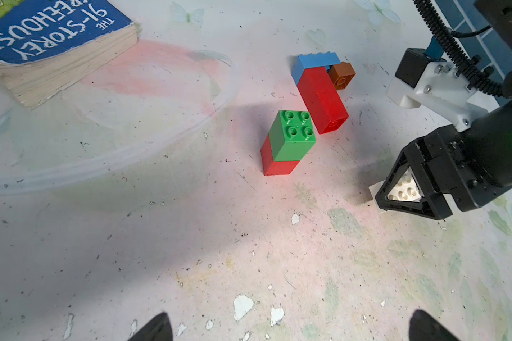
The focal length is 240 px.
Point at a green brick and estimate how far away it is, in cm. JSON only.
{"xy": [292, 132], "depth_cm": 22.2}
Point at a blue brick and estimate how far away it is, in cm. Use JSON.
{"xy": [323, 59], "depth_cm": 33.3}
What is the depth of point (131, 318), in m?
0.202
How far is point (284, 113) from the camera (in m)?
0.224
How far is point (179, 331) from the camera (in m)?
0.210
